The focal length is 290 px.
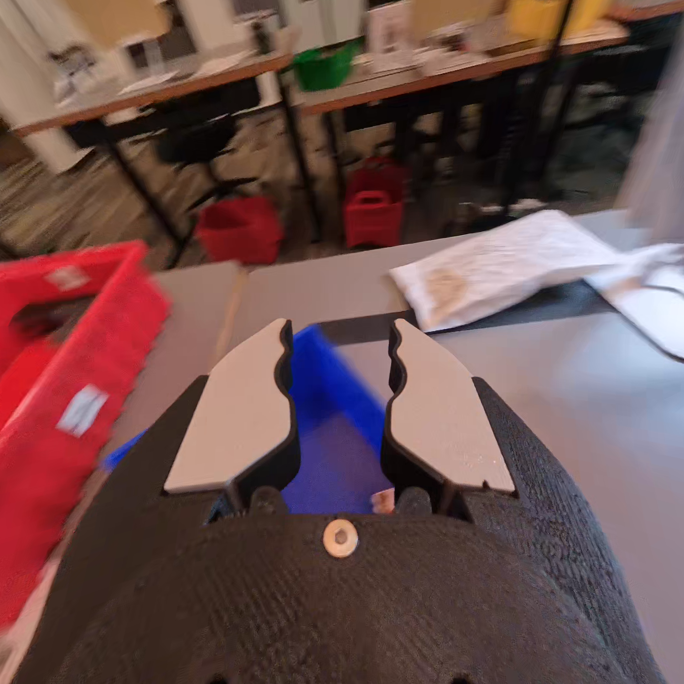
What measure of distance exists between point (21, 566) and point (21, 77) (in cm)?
524.1

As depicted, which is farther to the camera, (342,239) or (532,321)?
(342,239)

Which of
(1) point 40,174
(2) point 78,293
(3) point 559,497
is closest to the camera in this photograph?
(3) point 559,497

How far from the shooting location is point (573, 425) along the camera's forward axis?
287 mm

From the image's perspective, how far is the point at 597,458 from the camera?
0.875 feet

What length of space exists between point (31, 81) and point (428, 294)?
5.326 meters

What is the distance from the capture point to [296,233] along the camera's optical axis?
6.351ft

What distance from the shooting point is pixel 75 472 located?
0.999 ft

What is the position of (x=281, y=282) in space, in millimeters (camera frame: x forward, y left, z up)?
(498, 104, 103)

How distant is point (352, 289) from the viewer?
1.502 ft

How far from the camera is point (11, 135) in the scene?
4132mm

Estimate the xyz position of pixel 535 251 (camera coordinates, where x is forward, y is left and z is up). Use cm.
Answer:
(37.2, -25.1, 11.7)

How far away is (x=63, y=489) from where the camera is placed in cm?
29.1

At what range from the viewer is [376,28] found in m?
1.176

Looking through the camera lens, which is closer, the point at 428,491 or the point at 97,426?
the point at 428,491

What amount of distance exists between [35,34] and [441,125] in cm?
449.8

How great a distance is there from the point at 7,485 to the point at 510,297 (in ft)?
1.769
